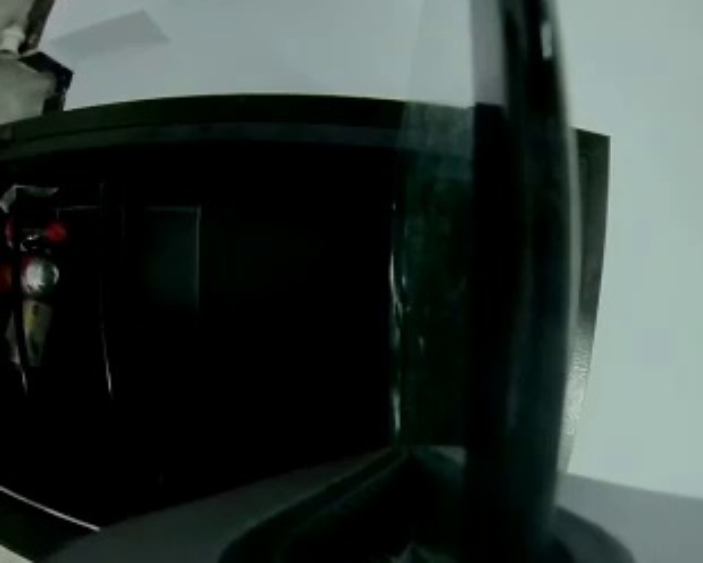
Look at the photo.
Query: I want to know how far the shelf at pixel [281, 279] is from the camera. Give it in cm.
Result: Roughly 51.8 cm.
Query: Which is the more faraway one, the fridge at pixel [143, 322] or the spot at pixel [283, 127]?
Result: The fridge at pixel [143, 322].
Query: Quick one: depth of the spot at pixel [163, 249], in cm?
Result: Roughly 52.7 cm.
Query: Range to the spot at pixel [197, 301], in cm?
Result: Roughly 53.1 cm.
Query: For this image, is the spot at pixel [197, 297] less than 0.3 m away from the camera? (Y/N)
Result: N.
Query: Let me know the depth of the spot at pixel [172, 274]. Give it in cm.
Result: Roughly 53.0 cm.
